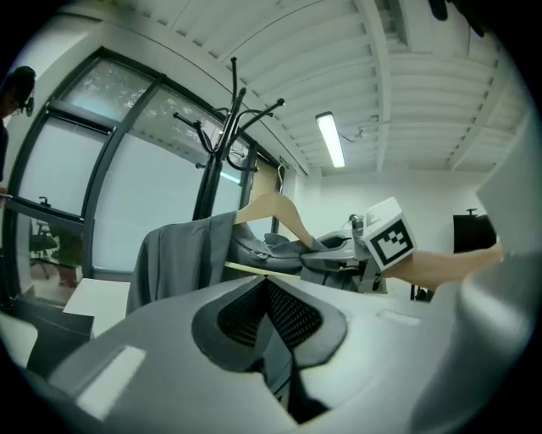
From the camera, how far is the rack @ (207, 188)? -> 0.32 m.
Check whether the distance from the camera to the clothing @ (179, 255) is below 0.4 m. Reply YES or NO. -> YES.
Would point (323, 126) be more than 0.9 m from the camera in this shot? Reply YES or NO. -> YES.
Compared with point (257, 177), is point (314, 274) closer to the camera? Reply YES or NO. -> YES.
From the camera, how far is point (269, 130)? -> 1.68 m.
Find the distance between point (258, 176) and the camera. -> 2.09 m.
Estimate how far from the lens point (382, 200) is. -> 2.00 m.
